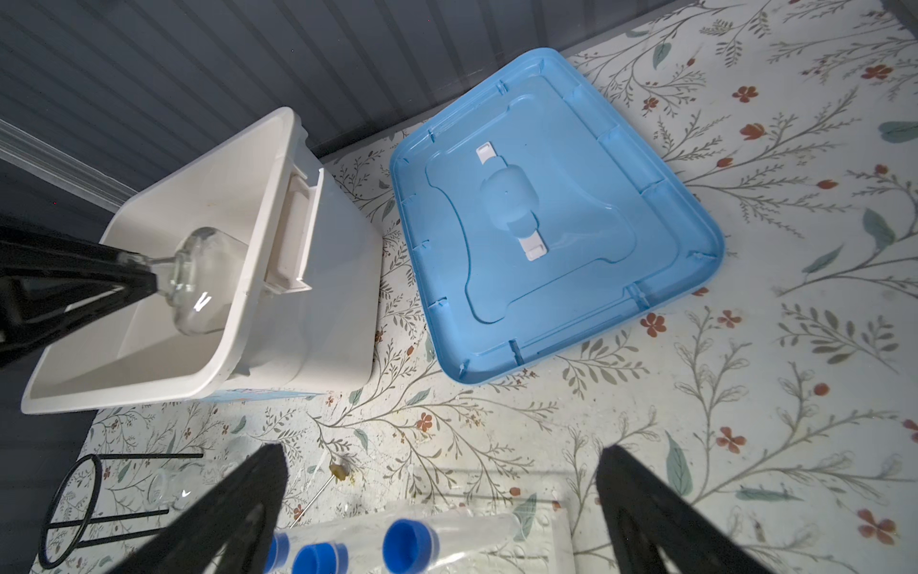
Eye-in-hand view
- Along the approach direction, how far must the gripper still advance to reach the white plastic box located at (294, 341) (centimeters)?
- roughly 13.9 cm
- Along the approach direction, how far must the gripper still advance to reach the blue lid located at (559, 234) (centimeters)?
- roughly 22.7 cm
- Q: in the gripper's own frame, how should the end effector translate to align with the blue cap located at (409, 541) (centimeters)?
- 1.1 cm to the left / 4.7 cm down
- Tell me the sideways offset of the blue lid located at (559, 234) relative to the end effector. Report lengths in centimeters.
- 11.5 cm to the right
- Is the white plastic box on the gripper's right or left side?
- left
